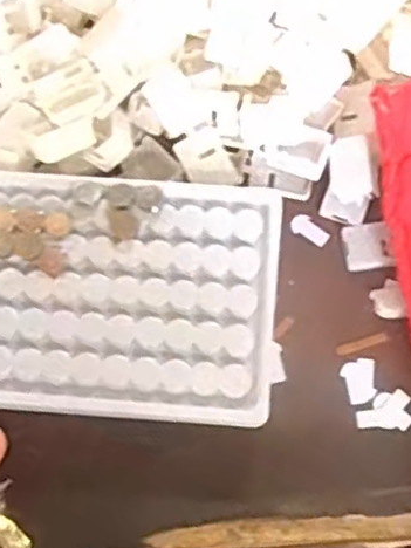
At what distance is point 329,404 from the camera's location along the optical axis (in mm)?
315

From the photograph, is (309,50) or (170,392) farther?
(309,50)

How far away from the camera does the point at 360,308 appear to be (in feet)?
1.07

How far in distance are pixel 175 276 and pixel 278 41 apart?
0.11 m

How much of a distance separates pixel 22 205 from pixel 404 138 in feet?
0.51

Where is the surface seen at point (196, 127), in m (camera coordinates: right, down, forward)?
(-0.004, -0.063, 0.330)

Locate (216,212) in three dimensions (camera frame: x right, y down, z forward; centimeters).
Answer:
(0.4, -2.5, 31.5)

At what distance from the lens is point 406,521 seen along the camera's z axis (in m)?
0.30

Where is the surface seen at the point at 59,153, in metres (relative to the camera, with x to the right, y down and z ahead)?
(-0.061, -0.050, 0.323)

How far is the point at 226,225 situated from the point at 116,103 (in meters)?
0.07

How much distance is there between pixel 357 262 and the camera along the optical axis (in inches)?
12.97

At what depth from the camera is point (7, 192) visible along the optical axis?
1.048 feet

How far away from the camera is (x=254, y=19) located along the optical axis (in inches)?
12.97

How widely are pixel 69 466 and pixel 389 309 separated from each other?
0.15 metres

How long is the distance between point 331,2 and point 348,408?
16.7 centimetres

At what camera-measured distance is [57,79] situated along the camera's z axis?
325 mm

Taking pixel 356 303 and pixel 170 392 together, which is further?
pixel 356 303

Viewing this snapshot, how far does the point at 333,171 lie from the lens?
1.084 feet

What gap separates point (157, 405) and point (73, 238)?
0.248ft

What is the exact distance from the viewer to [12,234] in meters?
0.31
